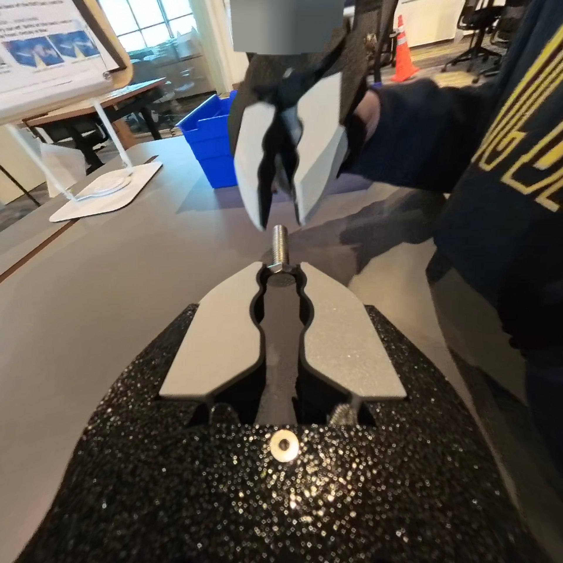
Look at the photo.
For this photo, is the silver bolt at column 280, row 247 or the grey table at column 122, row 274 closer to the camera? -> the silver bolt
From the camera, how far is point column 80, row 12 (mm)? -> 401 mm
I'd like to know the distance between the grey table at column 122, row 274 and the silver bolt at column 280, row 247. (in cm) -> 25.2 cm
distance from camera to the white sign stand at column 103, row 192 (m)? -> 0.480 m
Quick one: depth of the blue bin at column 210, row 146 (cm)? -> 35.4 cm
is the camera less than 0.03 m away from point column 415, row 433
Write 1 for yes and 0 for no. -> 0
